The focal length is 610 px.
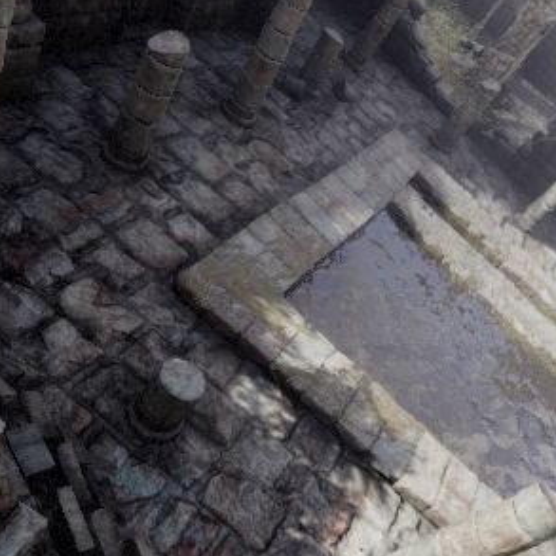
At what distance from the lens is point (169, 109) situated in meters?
12.4

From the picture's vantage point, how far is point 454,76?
101ft

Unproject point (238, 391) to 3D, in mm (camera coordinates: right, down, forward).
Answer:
(-559, 1692, 8669)

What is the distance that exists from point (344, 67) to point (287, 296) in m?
10.1

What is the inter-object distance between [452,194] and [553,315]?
4.11 metres

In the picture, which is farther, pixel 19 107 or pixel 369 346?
pixel 369 346

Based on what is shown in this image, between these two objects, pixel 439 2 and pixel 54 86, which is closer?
pixel 54 86

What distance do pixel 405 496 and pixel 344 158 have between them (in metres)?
8.55

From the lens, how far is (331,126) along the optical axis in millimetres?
15650

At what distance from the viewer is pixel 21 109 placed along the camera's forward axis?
1030 cm

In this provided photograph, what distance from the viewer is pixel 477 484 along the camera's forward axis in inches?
367

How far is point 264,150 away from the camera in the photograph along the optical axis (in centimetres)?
1305

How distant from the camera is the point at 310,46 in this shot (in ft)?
60.0

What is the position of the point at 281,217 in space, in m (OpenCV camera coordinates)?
(0.11, -1.00, 11.30)

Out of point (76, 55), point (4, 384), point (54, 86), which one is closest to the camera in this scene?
point (4, 384)

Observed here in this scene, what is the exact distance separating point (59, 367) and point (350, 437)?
4.15 metres

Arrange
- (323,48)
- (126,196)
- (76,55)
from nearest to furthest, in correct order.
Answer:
1. (126,196)
2. (76,55)
3. (323,48)

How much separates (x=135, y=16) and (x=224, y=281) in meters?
6.83

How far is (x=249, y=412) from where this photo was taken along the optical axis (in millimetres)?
8502

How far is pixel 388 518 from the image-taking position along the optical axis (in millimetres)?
8367

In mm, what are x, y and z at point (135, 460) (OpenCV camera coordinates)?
(-1699, 2226, 7166)

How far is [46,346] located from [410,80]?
1661cm
